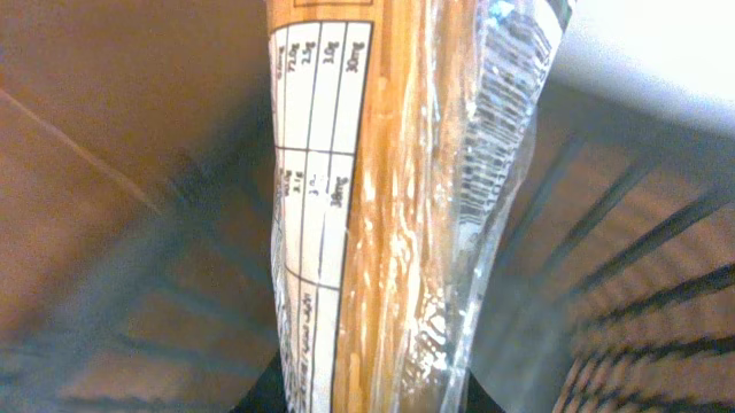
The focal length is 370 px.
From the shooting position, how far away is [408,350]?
0.067 metres
